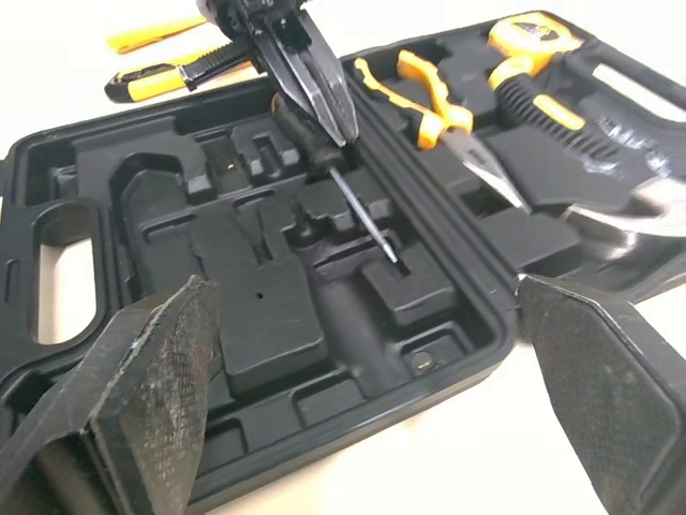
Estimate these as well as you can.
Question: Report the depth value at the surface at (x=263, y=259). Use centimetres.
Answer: 19.1 cm

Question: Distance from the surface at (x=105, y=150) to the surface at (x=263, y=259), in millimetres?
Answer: 129 mm

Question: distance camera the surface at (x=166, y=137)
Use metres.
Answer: 0.245 m

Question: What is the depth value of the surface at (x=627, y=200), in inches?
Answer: 8.0 in

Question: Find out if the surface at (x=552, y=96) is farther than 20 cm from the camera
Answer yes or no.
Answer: yes

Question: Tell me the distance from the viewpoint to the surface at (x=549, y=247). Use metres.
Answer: 0.184 m

